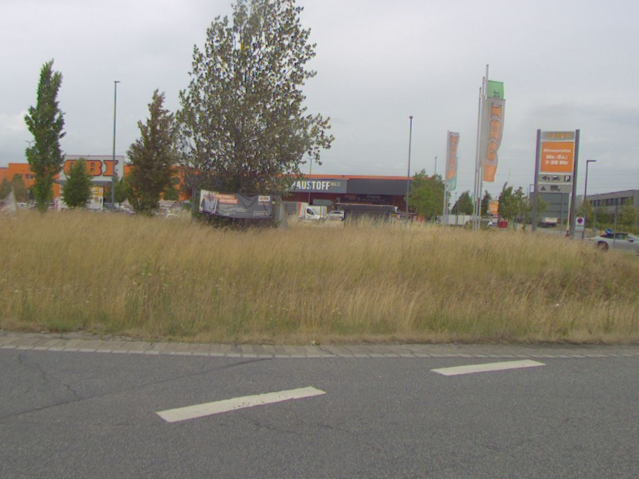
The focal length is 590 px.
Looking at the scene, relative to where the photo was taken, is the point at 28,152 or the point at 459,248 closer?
the point at 459,248

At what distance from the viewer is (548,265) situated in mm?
14450

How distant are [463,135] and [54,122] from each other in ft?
141

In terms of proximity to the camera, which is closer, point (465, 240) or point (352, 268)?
point (352, 268)

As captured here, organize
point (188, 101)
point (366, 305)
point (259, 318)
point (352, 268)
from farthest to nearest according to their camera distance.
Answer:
point (188, 101), point (352, 268), point (366, 305), point (259, 318)

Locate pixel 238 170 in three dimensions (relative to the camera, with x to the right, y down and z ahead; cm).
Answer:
(-335, -272, 2396)

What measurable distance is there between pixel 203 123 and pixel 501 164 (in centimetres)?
1740

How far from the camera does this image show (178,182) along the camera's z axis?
76.6ft

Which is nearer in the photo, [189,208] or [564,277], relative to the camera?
[564,277]

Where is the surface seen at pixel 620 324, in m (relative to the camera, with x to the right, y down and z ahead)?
(4.19, 1.15, 8.95)

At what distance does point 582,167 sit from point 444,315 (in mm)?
33106

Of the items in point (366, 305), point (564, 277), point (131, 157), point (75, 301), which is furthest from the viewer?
point (131, 157)

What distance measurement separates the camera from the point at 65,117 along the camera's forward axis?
943 inches

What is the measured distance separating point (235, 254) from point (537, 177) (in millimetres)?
30882

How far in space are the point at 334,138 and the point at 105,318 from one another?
18.0 metres

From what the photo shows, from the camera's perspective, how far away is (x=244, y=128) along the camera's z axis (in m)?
21.8

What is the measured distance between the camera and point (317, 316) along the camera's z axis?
8748 mm

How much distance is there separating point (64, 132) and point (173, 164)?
487cm

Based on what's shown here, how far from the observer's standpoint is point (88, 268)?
38.5 feet

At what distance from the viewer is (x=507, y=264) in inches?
541

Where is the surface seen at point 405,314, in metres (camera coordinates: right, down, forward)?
(1.28, 1.08, 9.25)

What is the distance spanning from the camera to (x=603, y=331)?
28.1 ft

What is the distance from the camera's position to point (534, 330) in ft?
27.6
